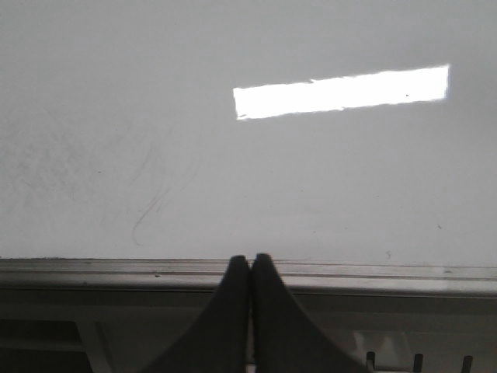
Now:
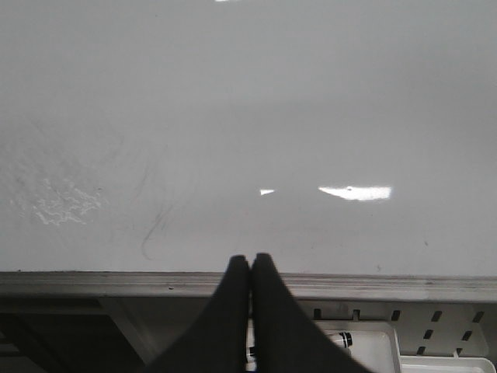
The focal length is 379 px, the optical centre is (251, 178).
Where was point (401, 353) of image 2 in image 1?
out of view
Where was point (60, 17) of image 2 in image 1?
[93, 25]
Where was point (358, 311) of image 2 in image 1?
[372, 353]
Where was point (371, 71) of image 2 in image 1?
[371, 61]
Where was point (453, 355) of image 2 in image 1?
out of view
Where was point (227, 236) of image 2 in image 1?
[224, 219]
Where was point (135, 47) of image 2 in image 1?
[154, 46]
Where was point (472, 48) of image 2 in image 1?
[465, 40]
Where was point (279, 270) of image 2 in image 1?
[278, 257]
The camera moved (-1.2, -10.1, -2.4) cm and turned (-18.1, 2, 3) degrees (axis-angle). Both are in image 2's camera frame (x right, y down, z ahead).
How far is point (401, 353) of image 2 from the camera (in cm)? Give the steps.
Match in image 1: out of view, so can't triangulate
Estimated depth ≈ 44.1 cm
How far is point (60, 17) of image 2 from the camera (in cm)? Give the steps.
Match in image 1: (93, 25)
Lens distortion: small
Without the rotation = (93, 25) rotated by (18.1, -2, -3) degrees = (29, -134)
Disparity in y = -134 − 17 = -151 px
Pixels from centre = -134 − 178 = -312 px
Depth = (focal length × move down − pixels from centre × move ahead) / disparity = (379 × (-10.1) − (-312) × (-2.4)) / (-151) = (-3827.9 − 748.8) / (-151) = -4576.7 / (-151) = 30.3 cm
